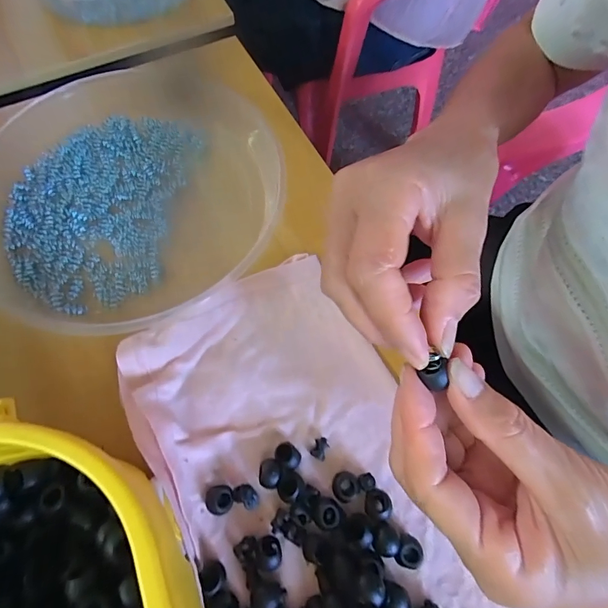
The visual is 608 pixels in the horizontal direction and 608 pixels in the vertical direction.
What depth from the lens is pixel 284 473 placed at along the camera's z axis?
232 millimetres

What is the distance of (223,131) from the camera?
0.33m

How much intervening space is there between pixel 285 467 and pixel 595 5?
344 millimetres

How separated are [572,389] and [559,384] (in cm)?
1.6

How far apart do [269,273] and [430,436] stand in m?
0.15

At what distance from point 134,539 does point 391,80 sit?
0.80m

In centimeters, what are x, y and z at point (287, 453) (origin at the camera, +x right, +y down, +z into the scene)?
(-1.1, 8.5, 23.7)

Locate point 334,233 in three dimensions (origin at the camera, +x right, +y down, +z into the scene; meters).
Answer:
(0.013, -0.033, 0.180)

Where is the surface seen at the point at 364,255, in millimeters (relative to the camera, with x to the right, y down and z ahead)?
(23, -20, 154)

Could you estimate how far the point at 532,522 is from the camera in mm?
161

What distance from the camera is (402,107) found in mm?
1093

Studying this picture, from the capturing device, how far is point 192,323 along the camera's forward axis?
0.823 feet

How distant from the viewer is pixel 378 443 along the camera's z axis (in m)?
0.26

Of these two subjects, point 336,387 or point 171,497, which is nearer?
point 171,497

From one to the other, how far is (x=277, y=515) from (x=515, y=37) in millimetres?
383

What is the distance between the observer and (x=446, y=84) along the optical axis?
1.16 meters

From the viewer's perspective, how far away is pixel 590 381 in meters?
0.27

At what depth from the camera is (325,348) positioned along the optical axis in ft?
0.90

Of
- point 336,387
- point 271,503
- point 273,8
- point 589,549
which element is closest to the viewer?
point 589,549

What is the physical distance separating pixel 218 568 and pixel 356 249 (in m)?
0.19

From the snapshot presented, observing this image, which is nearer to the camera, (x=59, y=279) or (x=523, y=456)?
(x=523, y=456)

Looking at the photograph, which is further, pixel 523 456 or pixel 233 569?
pixel 233 569

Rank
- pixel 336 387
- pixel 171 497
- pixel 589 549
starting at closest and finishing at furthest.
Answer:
1. pixel 589 549
2. pixel 171 497
3. pixel 336 387
